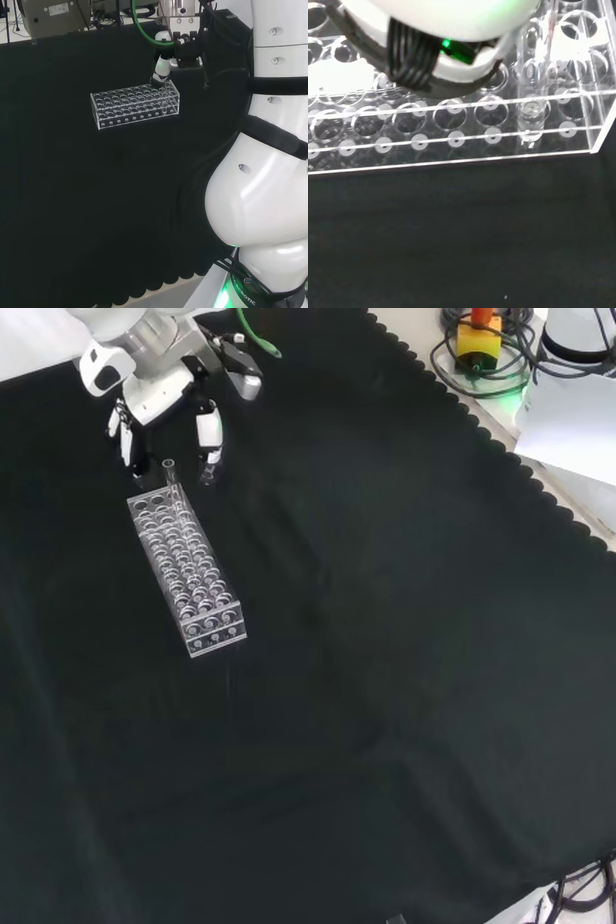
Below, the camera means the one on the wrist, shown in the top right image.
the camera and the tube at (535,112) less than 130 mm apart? No.
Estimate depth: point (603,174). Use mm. 248 mm.
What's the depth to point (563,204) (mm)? 243 mm.
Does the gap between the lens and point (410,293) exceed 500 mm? No.
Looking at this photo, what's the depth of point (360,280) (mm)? 236 mm.
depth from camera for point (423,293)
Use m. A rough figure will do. 0.23 m.
